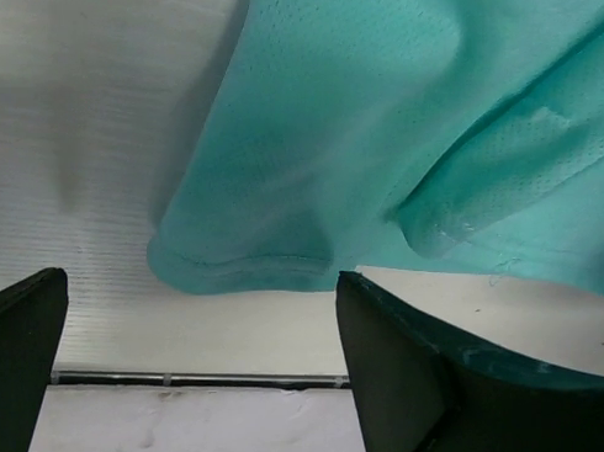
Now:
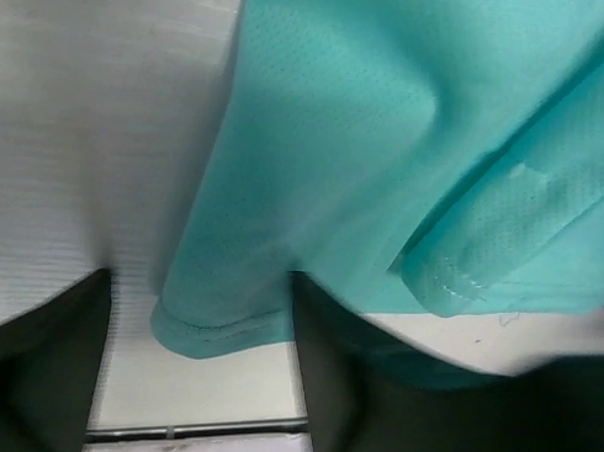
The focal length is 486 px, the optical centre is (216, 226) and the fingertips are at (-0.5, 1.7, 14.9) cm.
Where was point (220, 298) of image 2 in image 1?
[219, 234]
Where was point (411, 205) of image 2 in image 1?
[421, 149]
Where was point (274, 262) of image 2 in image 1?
[277, 202]
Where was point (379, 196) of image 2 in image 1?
[390, 137]
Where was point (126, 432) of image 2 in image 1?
[124, 376]
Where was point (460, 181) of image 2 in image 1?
[476, 125]
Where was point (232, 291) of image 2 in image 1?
[232, 228]
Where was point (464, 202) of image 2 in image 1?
[478, 146]
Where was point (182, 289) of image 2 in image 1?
[182, 222]
